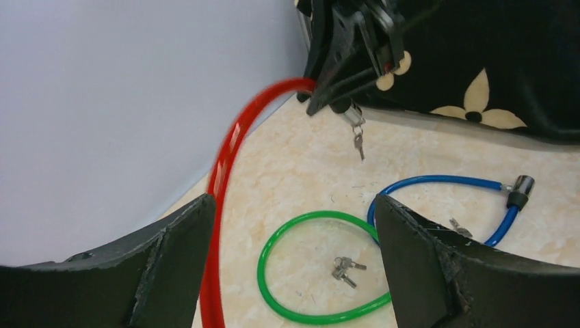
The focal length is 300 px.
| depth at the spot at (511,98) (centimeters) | 50 |
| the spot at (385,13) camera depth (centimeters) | 20 |
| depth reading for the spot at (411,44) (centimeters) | 57 |
